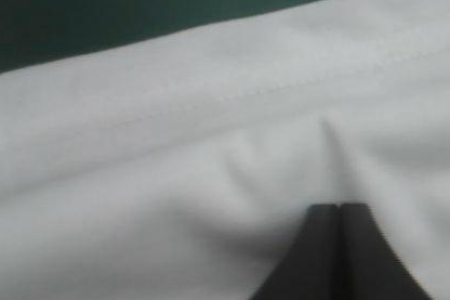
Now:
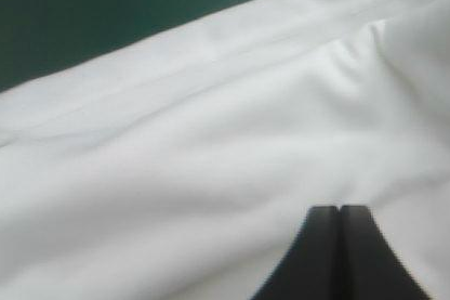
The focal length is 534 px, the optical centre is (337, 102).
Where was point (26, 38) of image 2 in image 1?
out of view
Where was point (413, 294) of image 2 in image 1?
on the gripper
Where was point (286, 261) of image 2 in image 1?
on the gripper
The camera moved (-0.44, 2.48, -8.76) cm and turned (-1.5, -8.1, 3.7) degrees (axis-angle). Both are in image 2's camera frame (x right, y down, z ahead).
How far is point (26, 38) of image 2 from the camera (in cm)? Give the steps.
Same point in image 1: out of view, so can't triangulate
Depth by eye ≈ 20.9 cm
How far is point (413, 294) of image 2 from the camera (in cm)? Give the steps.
Same point in image 1: it moves with the camera, so can't triangulate
Depth by eye ≈ 8.1 cm
